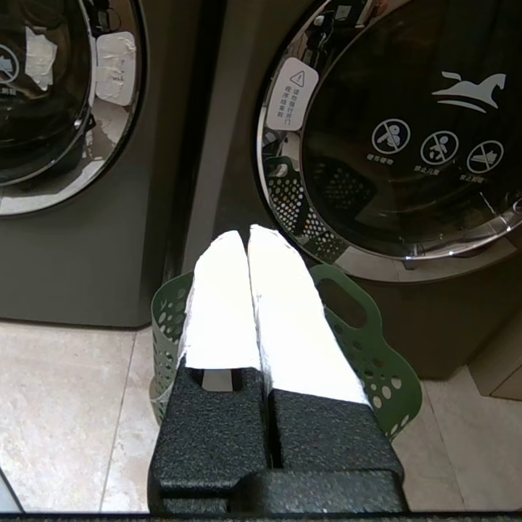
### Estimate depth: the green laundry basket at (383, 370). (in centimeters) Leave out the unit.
75.7

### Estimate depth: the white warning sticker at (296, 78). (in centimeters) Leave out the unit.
63.7

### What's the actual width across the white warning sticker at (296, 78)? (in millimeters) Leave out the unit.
52

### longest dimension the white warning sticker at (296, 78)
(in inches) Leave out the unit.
3.7

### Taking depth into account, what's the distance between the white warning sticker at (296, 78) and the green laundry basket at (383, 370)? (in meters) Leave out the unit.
0.466

